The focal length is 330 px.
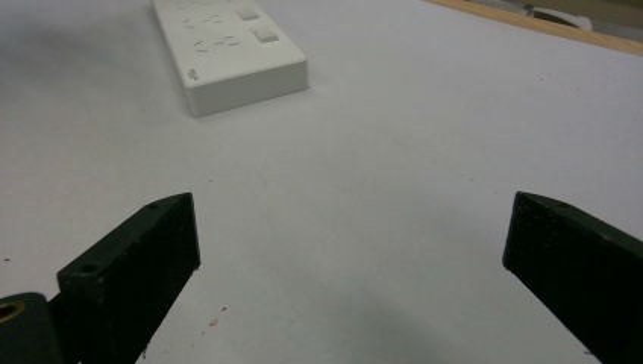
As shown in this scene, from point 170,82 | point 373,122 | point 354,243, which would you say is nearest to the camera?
point 354,243

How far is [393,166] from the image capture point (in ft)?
0.65

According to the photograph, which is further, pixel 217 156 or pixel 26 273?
pixel 217 156

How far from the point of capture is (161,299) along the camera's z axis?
0.244ft

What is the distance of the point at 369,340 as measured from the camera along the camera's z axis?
0.13m

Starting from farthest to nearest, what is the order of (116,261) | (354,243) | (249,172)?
(249,172)
(354,243)
(116,261)

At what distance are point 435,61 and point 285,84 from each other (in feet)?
0.44

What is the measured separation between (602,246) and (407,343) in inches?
3.31

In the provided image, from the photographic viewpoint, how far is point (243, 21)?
0.27m

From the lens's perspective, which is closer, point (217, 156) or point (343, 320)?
point (343, 320)

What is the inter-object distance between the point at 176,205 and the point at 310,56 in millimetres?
234

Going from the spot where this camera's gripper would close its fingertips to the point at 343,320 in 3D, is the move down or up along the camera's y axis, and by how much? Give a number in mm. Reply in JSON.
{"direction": "down", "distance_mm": 51}

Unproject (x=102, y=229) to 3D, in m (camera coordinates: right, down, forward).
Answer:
(-0.110, 0.024, 0.164)

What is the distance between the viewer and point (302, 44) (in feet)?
0.98

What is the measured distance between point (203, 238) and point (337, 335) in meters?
0.08

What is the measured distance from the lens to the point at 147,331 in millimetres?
69

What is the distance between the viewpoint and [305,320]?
0.446 feet

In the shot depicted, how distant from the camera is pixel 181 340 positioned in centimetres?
13.0

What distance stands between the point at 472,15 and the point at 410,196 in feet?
0.88

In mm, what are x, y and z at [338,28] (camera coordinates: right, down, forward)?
(18, -150, 322)

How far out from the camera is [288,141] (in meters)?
0.21

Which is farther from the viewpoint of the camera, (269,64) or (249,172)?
(269,64)

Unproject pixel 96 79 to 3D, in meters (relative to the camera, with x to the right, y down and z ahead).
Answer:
(-0.177, -0.080, 0.257)

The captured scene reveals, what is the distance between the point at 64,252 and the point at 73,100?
137mm

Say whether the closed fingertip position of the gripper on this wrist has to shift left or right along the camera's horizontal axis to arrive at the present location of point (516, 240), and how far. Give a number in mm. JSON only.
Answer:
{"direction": "right", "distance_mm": 46}

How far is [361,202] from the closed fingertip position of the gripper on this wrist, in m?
0.07

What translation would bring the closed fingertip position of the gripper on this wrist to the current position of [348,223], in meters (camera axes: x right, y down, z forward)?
(0.005, 0.015, 0.056)
